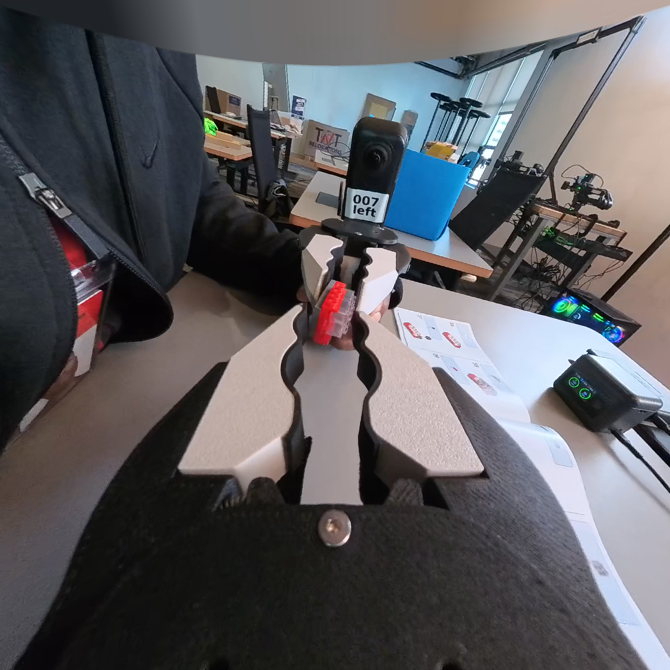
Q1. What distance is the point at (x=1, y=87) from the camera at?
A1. Approx. 127 mm.

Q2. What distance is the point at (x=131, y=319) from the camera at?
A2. Approx. 250 mm.

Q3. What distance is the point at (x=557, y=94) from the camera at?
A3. Approx. 3572 mm.

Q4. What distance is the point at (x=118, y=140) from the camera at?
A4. Approx. 191 mm.

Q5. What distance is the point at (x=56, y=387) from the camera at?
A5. Approx. 193 mm.

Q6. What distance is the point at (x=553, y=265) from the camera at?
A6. Approx. 2679 mm.

